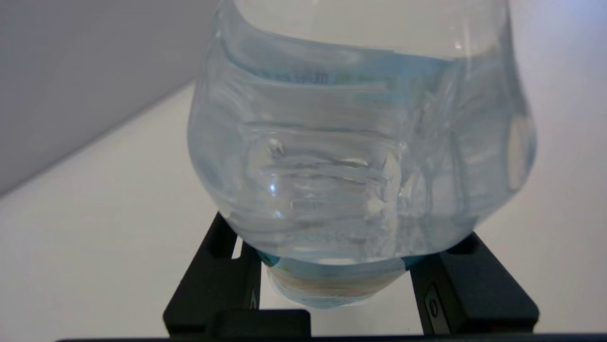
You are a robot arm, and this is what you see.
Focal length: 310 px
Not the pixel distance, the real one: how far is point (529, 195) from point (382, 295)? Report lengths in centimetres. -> 15.7 centimetres
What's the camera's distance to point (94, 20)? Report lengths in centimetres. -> 28.3 centimetres
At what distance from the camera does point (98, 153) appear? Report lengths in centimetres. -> 32.9 centimetres
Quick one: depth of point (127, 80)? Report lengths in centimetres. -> 33.2 centimetres
